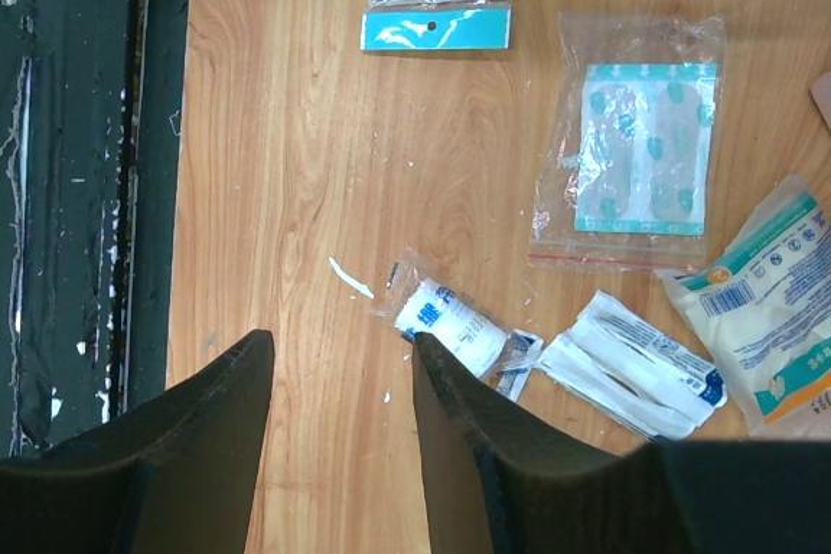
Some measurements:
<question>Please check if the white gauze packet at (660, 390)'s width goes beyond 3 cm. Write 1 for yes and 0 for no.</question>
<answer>1</answer>
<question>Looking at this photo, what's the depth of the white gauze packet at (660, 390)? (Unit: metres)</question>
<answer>The camera is 0.29 m from the white gauze packet at (660, 390).</answer>
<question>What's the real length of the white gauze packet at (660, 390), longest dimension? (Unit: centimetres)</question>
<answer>8 cm end to end.</answer>
